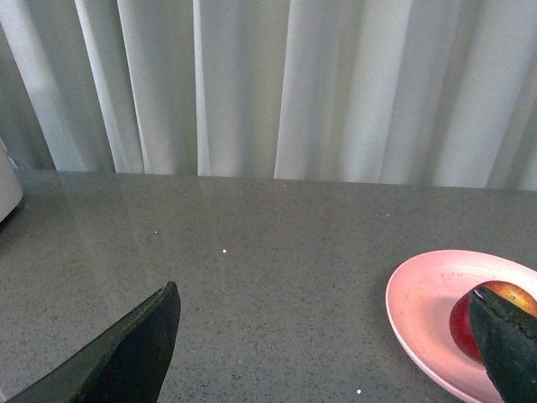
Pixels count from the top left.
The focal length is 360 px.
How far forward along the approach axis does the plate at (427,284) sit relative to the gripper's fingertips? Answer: 0.278 m
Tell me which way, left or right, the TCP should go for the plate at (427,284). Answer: right
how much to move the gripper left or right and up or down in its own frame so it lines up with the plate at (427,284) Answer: right by 0.170 m, down by 0.228 m
